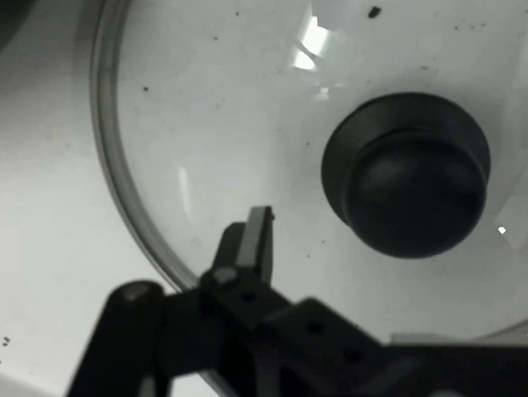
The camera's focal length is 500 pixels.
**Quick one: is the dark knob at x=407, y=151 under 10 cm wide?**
yep

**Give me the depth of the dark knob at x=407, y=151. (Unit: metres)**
From the viewpoint of this photo, the dark knob at x=407, y=151 is 0.176 m away.

